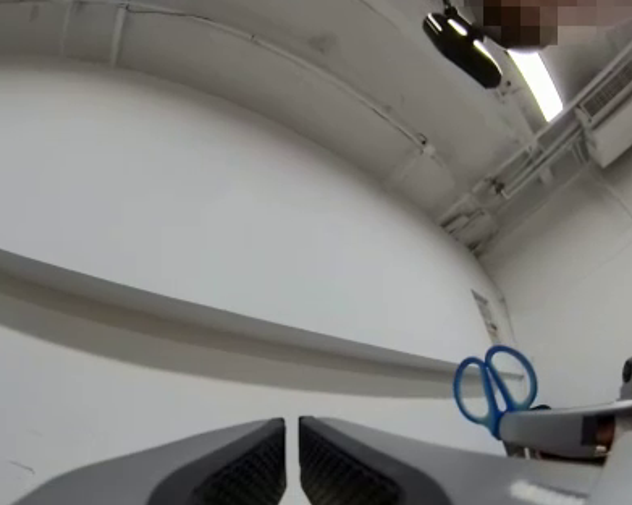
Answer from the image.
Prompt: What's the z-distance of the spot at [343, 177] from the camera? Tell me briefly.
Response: Close to 1726 millimetres.

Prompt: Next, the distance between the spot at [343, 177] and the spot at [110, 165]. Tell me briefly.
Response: Roughly 1384 millimetres.

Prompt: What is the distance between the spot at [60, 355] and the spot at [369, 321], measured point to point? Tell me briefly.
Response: Roughly 1023 millimetres in a straight line.

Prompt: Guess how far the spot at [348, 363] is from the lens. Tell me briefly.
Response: 940 millimetres, roughly.

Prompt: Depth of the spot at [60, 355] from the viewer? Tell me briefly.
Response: 395 millimetres or so.

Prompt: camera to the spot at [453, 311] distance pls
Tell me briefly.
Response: Approximately 1462 millimetres.

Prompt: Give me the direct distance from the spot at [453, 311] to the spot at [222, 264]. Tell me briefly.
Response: Around 1434 millimetres.

